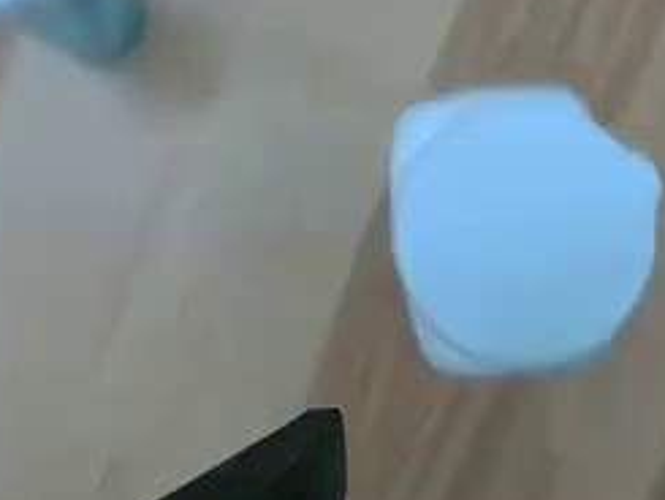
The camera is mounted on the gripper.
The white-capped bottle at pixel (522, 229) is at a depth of 124 mm.
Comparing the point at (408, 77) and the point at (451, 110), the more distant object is the point at (408, 77).
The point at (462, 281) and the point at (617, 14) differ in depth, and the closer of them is the point at (462, 281).
